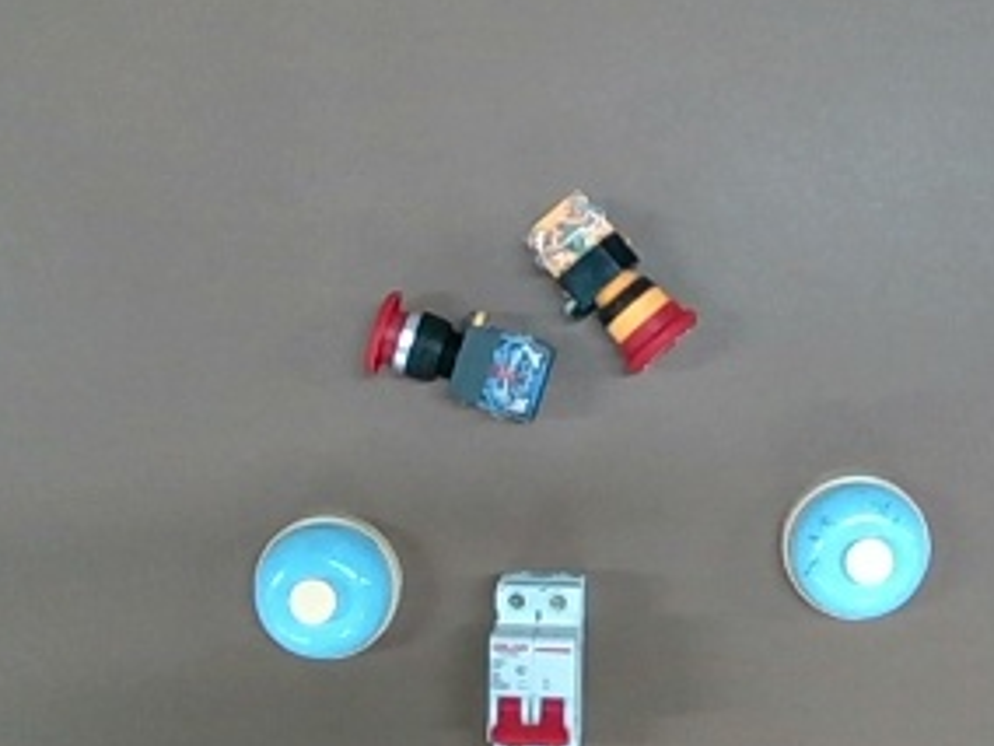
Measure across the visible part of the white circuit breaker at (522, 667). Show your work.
Real size: about 3.5 cm
Endpoints: (492, 666), (579, 669)
Size in pixels = sqrt((579 - 492)^2 + (669 - 666)^2) = 87 px
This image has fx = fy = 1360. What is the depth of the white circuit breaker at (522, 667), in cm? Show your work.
Depth = focal length * real size / size in pixels = 1360 * 3.5 / 87 = 54.7 cm
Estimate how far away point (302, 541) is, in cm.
57.3
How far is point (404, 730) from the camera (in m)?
0.614
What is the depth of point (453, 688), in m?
0.613
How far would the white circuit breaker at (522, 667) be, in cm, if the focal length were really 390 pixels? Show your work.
Depth = focal length * real size / size in pixels = 390 * 3.5 / 87 = 15.7 cm
